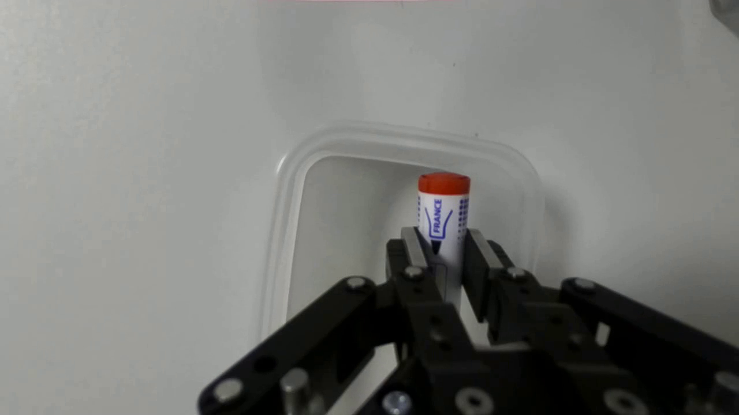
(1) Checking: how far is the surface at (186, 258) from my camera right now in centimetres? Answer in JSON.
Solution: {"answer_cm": 19.6}
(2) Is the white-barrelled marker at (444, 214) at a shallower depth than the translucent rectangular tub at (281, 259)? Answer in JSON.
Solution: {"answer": true}
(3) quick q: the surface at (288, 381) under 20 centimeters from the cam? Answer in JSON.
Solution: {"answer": true}
